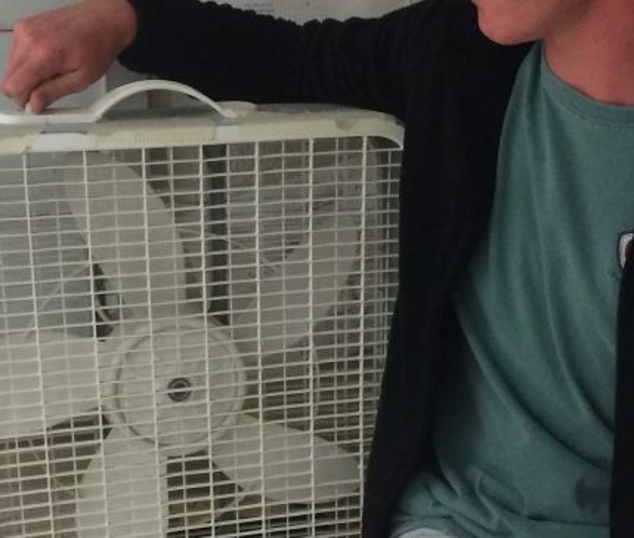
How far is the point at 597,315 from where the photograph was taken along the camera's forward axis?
0.99 metres

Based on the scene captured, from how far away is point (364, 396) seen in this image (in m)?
1.14

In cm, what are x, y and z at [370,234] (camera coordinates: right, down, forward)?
(6, -4, 109)

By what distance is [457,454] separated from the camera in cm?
111

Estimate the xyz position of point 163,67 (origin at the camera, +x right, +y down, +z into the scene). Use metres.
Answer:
(-0.16, -0.22, 1.07)

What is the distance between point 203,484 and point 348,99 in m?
0.45

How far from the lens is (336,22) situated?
113 centimetres

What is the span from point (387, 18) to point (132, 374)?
47 centimetres

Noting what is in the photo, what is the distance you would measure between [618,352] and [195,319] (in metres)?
0.42

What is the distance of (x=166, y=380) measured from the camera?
1057 mm

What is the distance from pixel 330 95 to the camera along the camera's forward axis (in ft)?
3.66

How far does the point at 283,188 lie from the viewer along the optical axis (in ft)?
3.36

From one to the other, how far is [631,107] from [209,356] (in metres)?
0.49

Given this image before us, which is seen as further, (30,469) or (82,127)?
(30,469)

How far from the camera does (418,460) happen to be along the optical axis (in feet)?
3.60

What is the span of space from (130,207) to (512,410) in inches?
17.1

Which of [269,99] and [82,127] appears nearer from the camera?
[82,127]

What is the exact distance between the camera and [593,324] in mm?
1001

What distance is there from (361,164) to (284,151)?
0.30 ft

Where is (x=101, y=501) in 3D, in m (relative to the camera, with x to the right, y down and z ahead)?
(-0.22, 0.24, 1.08)

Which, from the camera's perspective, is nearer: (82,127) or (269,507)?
(82,127)
